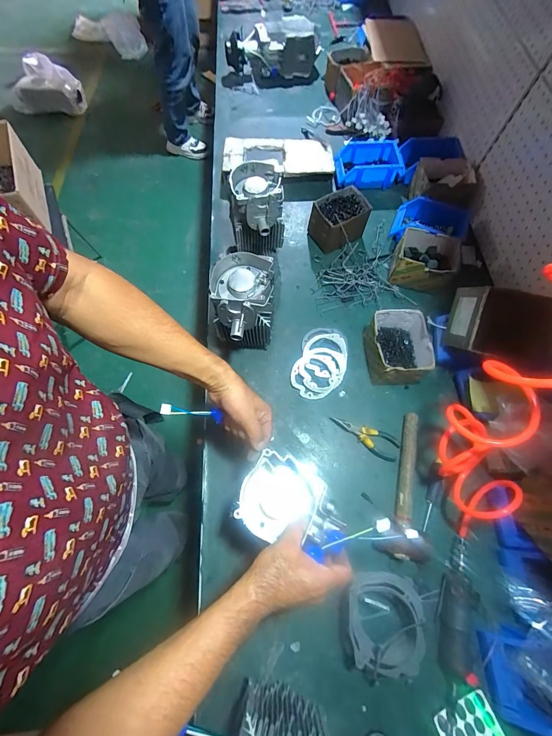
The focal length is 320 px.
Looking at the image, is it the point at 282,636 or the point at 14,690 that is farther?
the point at 282,636

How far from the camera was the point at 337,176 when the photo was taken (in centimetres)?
95.9

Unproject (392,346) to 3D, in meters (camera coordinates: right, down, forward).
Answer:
(0.276, -0.050, 0.755)

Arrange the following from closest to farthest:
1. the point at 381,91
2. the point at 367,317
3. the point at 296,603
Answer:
the point at 296,603 → the point at 367,317 → the point at 381,91

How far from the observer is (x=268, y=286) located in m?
0.61

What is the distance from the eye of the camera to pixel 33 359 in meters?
0.25

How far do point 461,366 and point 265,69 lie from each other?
1.22 m

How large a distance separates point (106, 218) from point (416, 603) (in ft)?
7.70

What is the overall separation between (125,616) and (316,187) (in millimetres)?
1505

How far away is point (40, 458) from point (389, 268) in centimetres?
87.8

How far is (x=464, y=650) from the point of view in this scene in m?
0.53

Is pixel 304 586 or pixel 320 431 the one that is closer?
pixel 304 586

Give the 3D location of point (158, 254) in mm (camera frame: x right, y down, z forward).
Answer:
(-682, -658, 1846)

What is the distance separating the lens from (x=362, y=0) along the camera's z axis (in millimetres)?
1321

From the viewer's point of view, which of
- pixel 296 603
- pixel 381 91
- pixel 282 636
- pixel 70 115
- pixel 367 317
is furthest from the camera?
pixel 70 115

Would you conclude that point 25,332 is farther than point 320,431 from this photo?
No

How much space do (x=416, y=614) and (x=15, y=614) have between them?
0.57 metres

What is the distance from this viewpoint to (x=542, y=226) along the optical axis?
695mm

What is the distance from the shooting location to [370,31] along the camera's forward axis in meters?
1.16

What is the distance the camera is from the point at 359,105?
1.02m

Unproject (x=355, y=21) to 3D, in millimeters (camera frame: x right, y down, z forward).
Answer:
(321, -1399, 1285)

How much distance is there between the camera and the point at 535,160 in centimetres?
70.4

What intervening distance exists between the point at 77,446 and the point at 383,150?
1133 mm
